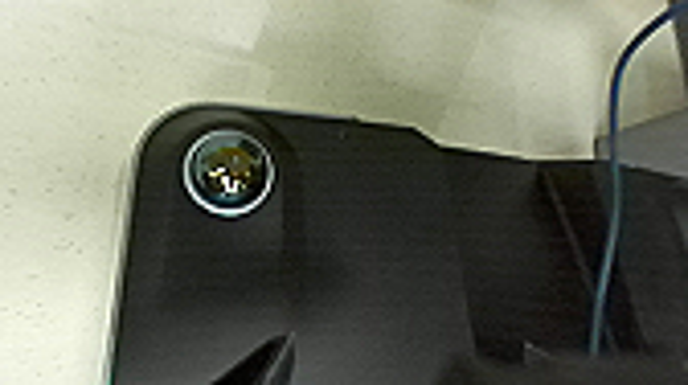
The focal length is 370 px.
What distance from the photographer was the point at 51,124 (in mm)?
432

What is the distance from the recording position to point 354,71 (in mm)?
619

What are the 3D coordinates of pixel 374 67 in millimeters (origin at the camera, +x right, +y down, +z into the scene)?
(53, -215, 639)

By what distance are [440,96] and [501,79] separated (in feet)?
0.562

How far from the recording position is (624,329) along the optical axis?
1.139 ft

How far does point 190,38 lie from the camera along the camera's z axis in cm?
51.5

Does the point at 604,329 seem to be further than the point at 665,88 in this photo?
No

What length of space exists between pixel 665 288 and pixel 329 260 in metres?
0.365

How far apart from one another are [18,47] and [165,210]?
1.323ft

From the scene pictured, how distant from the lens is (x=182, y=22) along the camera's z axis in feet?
1.694

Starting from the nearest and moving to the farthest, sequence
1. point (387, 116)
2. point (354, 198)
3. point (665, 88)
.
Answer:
point (354, 198), point (387, 116), point (665, 88)

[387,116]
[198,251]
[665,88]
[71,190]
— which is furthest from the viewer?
[665,88]

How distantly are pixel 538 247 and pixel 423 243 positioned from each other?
176 millimetres

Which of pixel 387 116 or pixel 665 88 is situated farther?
pixel 665 88

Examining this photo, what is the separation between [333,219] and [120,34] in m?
0.429

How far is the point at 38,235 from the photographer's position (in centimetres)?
40.9

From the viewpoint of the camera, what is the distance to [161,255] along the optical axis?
0.663 ft

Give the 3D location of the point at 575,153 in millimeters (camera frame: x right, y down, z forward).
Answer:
(504, -85, 810)

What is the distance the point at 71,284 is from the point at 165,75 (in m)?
0.277

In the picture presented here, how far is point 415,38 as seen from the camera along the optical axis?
2.263ft

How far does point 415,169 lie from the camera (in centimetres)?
28.4

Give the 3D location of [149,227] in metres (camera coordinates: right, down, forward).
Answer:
(-0.106, 0.019, 0.203)

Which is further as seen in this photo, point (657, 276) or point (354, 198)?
point (657, 276)
